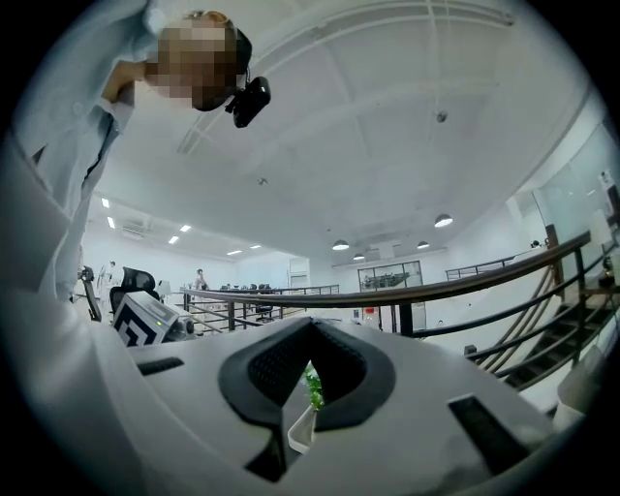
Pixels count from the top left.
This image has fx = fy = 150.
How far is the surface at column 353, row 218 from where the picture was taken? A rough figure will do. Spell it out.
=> five hundred eighteen centimetres
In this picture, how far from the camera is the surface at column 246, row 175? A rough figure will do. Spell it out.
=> three hundred five centimetres
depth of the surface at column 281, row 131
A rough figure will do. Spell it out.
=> two hundred fourteen centimetres
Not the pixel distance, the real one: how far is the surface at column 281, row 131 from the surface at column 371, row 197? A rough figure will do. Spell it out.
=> three hundred eight centimetres
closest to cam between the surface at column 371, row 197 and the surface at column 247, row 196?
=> the surface at column 247, row 196
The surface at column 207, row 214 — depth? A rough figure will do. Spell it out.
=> two hundred sixty-eight centimetres
